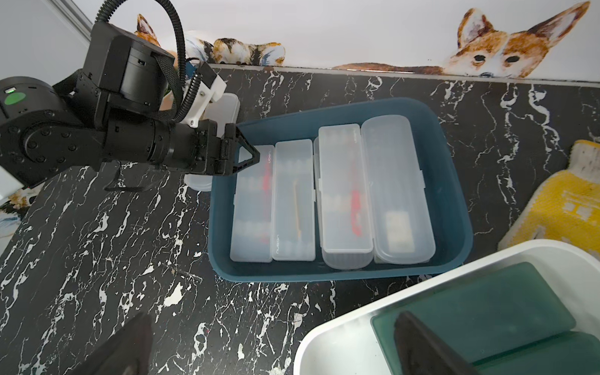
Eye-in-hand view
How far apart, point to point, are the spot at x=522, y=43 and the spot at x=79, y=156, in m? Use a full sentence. Taking depth into account, the spot at x=522, y=43 and the spot at x=79, y=156 are 0.641 metres apart.
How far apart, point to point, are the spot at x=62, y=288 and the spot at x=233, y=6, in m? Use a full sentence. Taking depth into account, the spot at x=62, y=288 and the spot at x=233, y=6 are 0.625 metres apart.
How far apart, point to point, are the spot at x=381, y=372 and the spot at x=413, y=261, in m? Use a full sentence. Taking depth into account, the spot at x=381, y=372 and the spot at x=413, y=261 are 0.139 metres apart.
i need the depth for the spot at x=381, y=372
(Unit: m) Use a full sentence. From where the picture was taken, the spot at x=381, y=372 is about 0.344 metres away.
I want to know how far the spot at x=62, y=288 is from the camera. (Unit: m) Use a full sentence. The spot at x=62, y=288 is at a depth of 0.446 metres.
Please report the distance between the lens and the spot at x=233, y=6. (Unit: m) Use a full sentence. The depth of the spot at x=233, y=6 is 0.503 metres.
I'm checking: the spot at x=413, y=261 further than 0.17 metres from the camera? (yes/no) Yes.
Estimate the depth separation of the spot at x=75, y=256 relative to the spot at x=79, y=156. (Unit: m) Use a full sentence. Along the depth axis, the spot at x=75, y=256 lies beyond the spot at x=79, y=156 by 0.269 metres.
